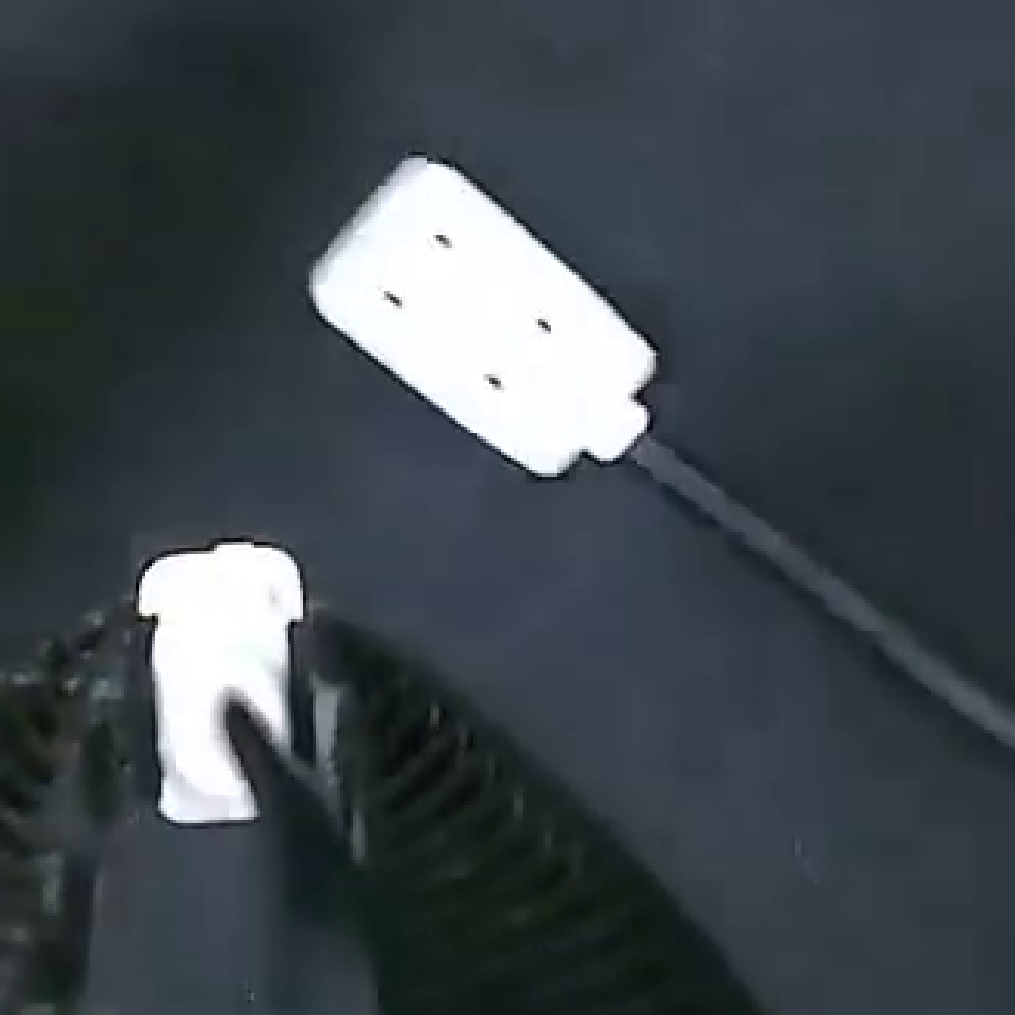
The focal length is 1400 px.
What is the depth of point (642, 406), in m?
0.244
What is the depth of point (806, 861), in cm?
26.4
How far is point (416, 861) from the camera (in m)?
0.099
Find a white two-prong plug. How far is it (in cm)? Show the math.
Location: (224, 632)
Edges: (152, 688), (288, 678)
Apparent size = √((288 - 152)² + (688 - 678)²) = 136 px
Actual size ≈ 1.2 cm
Depth = focal length × actual size / apparent size = 1400 × 1.2 / 136 = 12.4 cm
